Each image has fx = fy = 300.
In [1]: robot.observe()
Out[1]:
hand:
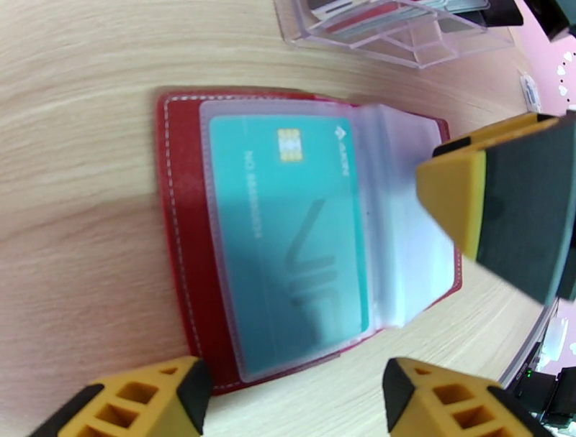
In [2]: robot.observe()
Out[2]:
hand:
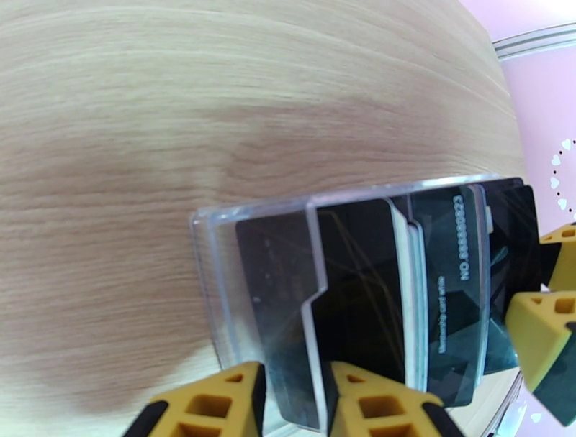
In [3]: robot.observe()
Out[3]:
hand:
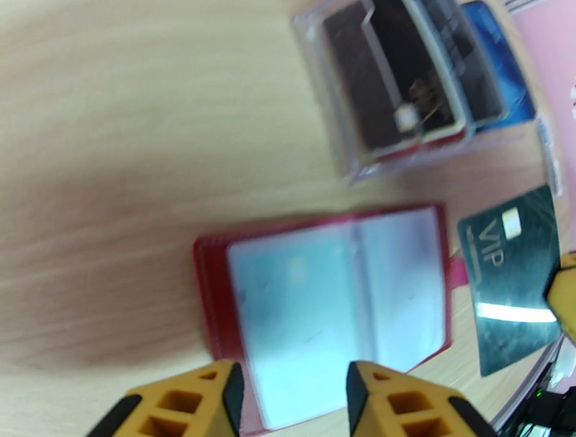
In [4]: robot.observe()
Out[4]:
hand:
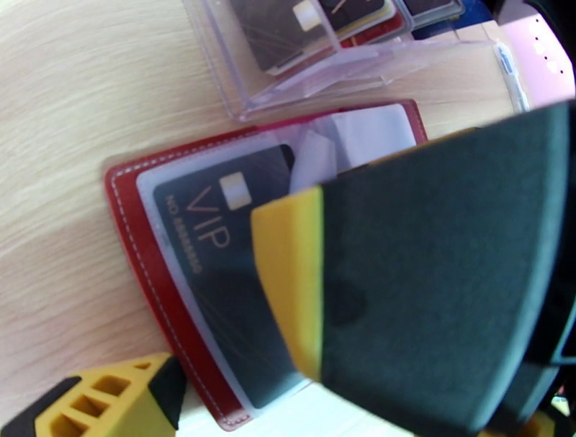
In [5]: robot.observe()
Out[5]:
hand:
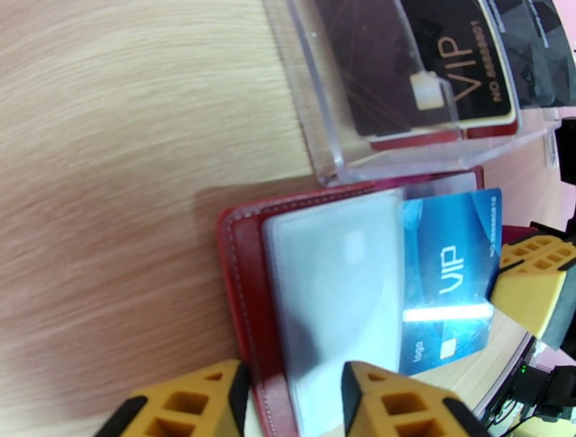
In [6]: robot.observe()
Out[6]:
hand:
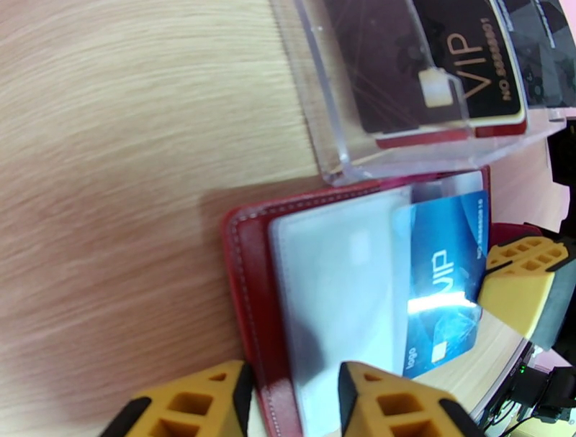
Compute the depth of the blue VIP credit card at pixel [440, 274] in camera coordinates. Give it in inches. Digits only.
4.4
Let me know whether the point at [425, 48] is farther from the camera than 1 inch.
yes
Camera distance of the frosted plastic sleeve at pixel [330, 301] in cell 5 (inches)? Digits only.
3.8
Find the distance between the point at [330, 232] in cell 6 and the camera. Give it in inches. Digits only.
3.5
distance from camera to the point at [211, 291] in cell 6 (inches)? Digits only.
3.3
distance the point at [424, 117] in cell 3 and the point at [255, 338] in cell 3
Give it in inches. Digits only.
5.0
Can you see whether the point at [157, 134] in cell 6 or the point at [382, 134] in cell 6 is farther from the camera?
point at [382, 134] in cell 6
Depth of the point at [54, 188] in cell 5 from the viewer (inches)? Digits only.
2.4
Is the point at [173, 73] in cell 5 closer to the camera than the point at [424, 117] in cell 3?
yes
